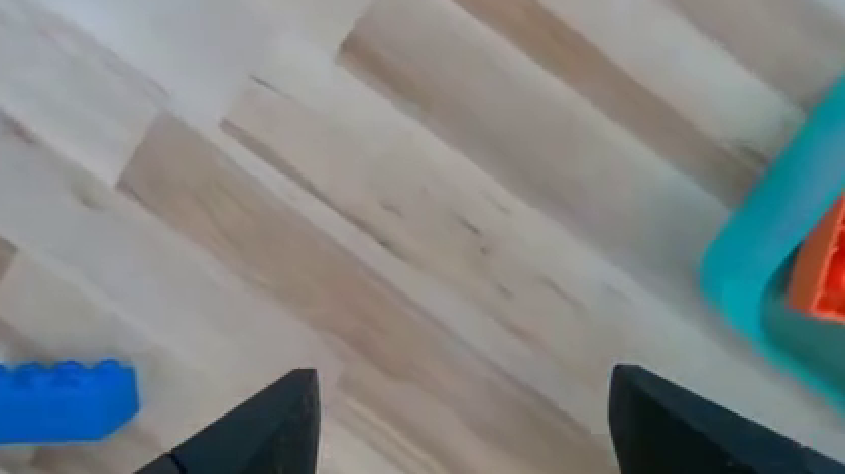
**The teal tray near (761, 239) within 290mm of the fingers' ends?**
yes

